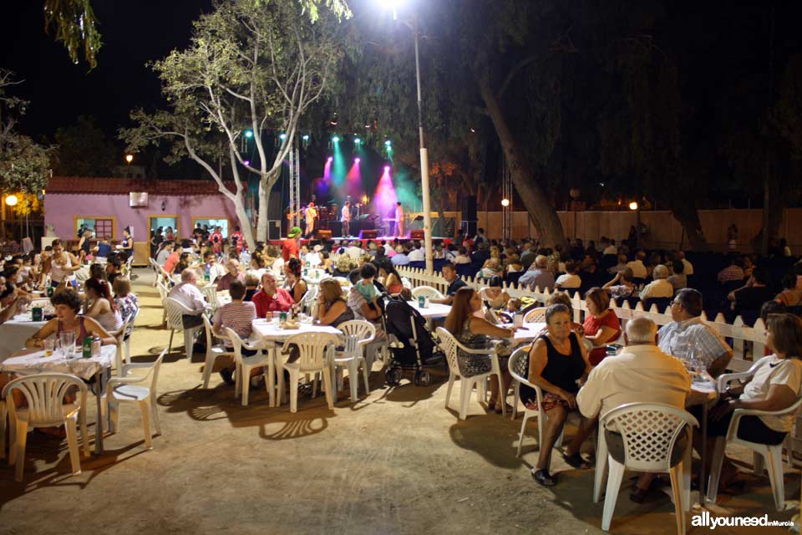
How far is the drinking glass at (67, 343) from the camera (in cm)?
563.7
